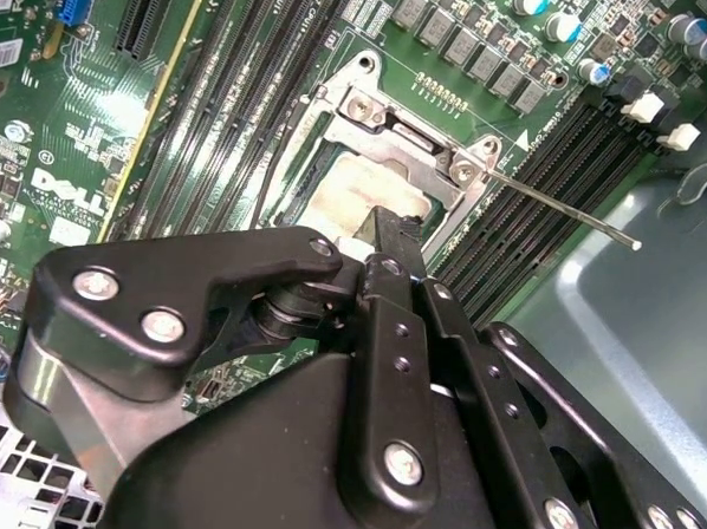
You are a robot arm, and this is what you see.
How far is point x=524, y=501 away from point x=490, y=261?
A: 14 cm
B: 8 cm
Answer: A
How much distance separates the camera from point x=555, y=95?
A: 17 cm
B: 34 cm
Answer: A
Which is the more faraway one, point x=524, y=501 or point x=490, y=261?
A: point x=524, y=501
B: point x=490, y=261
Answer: B
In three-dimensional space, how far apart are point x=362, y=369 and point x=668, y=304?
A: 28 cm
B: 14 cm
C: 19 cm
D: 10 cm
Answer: B
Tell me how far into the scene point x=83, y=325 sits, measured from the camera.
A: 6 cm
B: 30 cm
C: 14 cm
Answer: A
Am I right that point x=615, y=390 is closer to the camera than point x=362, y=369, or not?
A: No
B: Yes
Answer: A
